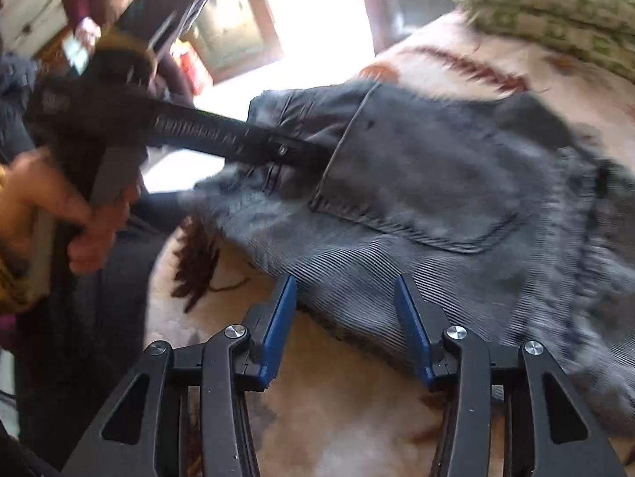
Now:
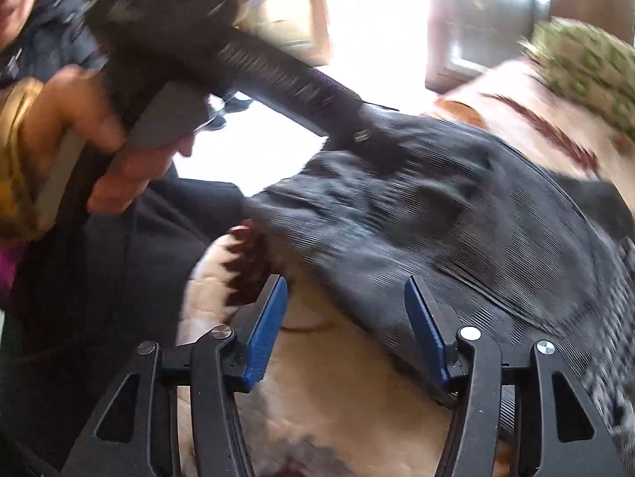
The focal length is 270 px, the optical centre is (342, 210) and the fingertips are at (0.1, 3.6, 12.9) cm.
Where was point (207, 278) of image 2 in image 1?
[164, 267]
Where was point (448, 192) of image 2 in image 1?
[323, 138]
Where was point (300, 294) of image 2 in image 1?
[223, 261]
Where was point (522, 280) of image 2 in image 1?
[410, 204]
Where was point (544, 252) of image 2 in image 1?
[438, 174]
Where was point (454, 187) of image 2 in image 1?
[328, 132]
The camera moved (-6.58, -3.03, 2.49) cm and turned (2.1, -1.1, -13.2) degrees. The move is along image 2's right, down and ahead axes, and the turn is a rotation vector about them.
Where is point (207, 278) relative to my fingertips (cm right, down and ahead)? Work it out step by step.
In image 1: (164, 267)
Lens distortion: too large to triangulate
Depth by eye ≈ 18.2 cm
Right of the camera ≈ -10.2 cm
Down from the camera ≈ 5.1 cm
From the fingertips = (right, down, depth) − fingertips = (-10.2, 5.1, 18.2) − (0.1, 3.6, 12.9) = (-10.3, 1.5, 5.3) cm
Between the fingers? no
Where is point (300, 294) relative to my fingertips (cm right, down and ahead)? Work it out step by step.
In image 1: (223, 261)
Lens distortion: too large to triangulate
Depth by eye ≈ 16.3 cm
Right of the camera ≈ -2.6 cm
Down from the camera ≈ 5.3 cm
From the fingertips = (right, down, depth) − fingertips = (-2.6, 5.3, 16.3) − (0.1, 3.6, 12.9) = (-2.7, 1.7, 3.4) cm
Between the fingers? no
